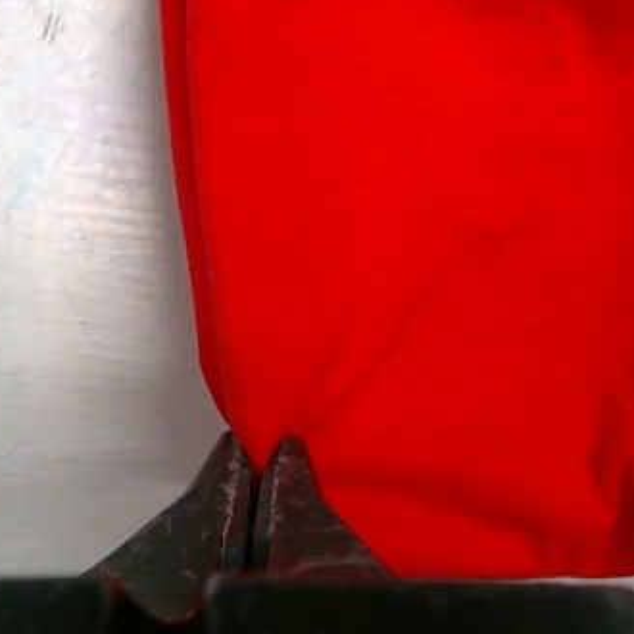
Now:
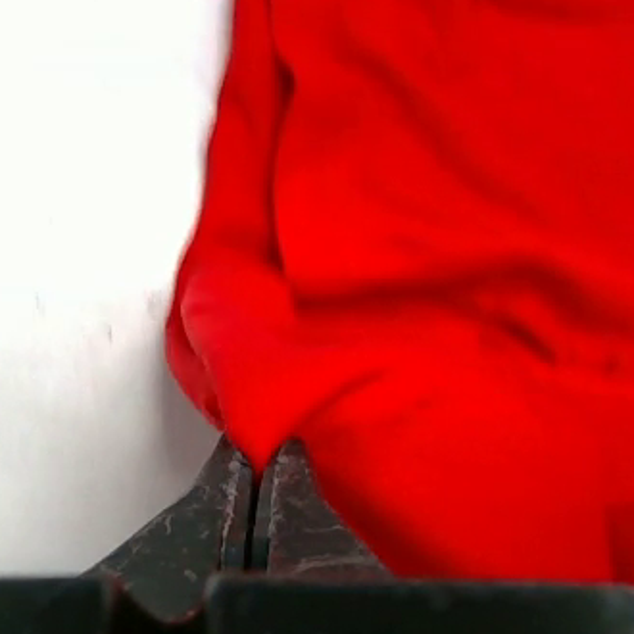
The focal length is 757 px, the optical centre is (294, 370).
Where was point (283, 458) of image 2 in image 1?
on the gripper
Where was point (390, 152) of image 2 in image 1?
out of view
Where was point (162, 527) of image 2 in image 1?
on the gripper
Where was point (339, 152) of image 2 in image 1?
out of view
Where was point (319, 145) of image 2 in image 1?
out of view
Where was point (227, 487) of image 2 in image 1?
on the gripper
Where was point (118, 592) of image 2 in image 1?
on the gripper
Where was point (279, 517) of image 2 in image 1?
on the gripper
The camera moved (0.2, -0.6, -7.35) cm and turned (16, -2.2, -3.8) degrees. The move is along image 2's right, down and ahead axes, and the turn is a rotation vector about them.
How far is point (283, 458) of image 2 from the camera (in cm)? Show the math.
Same point in image 1: it moves with the camera, so can't triangulate
Depth ~ 13.0 cm
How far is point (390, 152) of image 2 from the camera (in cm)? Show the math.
Same point in image 1: out of view, so can't triangulate
Depth ~ 28.2 cm
